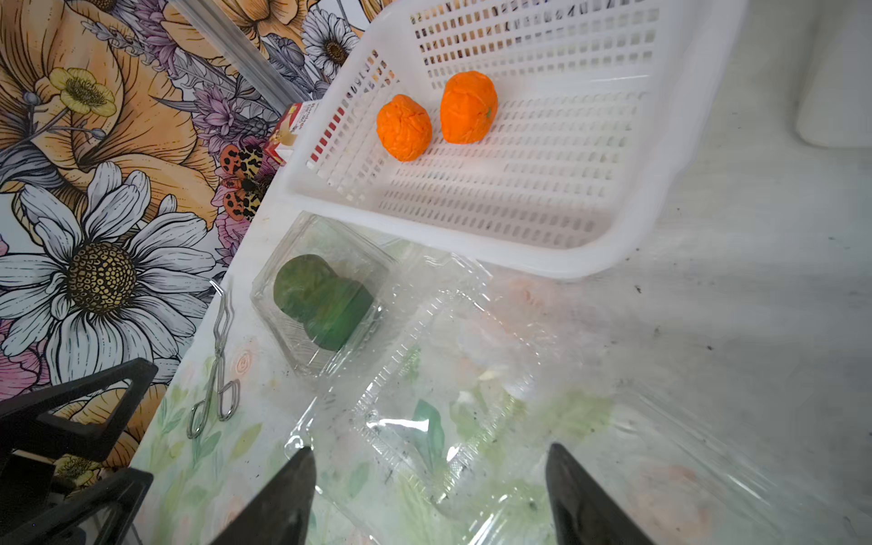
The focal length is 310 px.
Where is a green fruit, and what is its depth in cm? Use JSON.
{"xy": [343, 299], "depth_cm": 29.4}
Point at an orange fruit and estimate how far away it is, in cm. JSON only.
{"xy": [404, 126], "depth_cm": 35.6}
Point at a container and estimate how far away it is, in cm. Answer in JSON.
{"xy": [325, 347], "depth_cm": 30.3}
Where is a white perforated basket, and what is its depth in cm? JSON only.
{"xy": [543, 199], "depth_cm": 28.3}
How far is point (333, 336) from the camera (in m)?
0.29
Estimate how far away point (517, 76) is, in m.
0.34
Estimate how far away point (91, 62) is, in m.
0.47
